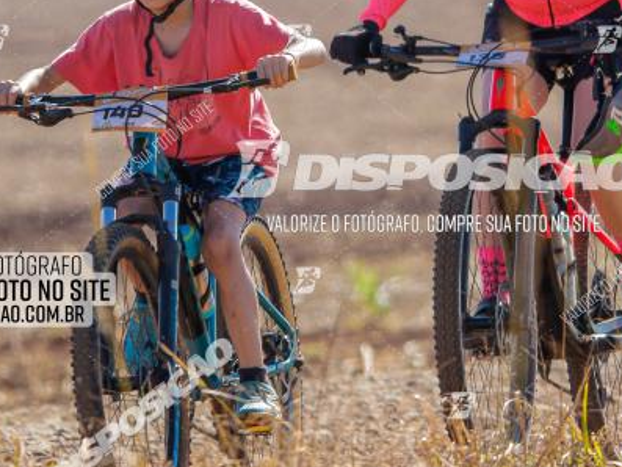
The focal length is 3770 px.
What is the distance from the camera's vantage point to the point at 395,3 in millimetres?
12718

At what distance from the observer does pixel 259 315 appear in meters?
12.3

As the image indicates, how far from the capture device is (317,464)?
10443 millimetres

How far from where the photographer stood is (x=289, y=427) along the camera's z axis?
35.2 ft

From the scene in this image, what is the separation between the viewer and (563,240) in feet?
41.2

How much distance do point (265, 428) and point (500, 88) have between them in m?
1.55

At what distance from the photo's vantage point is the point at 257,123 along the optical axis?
40.8ft

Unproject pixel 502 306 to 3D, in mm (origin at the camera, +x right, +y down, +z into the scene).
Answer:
(620, 237, 12238)

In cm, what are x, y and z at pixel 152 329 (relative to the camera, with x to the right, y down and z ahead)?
(-49, 30, 1166)

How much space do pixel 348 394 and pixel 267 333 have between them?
3417 millimetres

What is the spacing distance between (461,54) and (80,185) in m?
18.9

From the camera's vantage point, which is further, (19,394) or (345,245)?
(345,245)

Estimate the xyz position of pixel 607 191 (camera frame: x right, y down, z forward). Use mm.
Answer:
(1001, -140, 12736)

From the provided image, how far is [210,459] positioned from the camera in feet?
41.3

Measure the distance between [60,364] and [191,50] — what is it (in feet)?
28.2

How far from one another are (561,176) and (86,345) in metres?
2.13

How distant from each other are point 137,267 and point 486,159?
137 cm

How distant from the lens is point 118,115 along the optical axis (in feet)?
37.4

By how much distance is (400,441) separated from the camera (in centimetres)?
1393

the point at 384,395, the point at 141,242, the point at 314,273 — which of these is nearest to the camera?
the point at 141,242

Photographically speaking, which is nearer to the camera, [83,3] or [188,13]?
[188,13]

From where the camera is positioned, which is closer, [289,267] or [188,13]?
[188,13]

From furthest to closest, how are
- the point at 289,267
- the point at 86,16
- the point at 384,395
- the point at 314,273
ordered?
the point at 86,16
the point at 289,267
the point at 314,273
the point at 384,395
